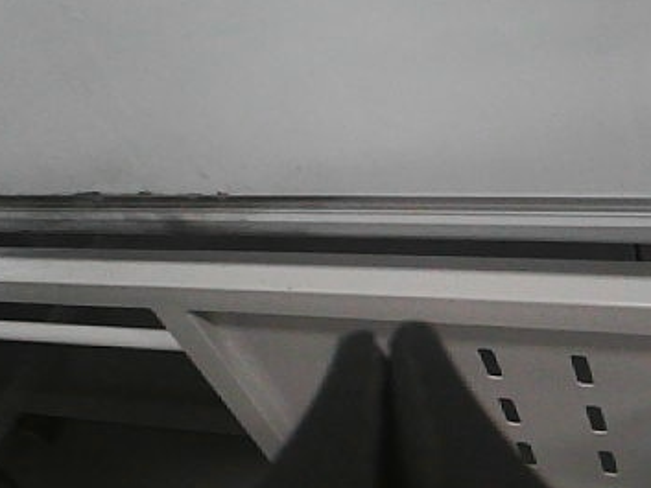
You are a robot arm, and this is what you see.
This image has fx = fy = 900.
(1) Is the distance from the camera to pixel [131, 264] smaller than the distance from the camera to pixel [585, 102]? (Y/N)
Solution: N.
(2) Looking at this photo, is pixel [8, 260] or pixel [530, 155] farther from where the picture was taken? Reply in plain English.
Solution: Pixel [8, 260], I'd say.
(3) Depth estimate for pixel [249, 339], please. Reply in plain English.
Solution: Roughly 44.6 centimetres from the viewpoint.
